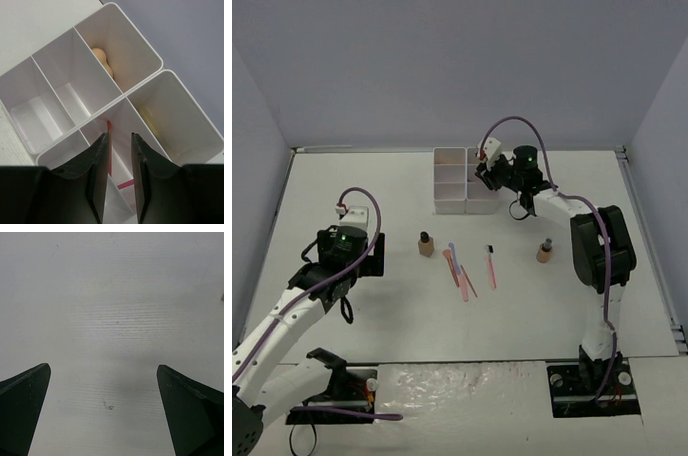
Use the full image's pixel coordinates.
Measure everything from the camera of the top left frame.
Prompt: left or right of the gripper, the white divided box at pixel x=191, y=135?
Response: right

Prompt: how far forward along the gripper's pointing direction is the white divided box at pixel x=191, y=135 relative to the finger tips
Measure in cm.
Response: 2.8

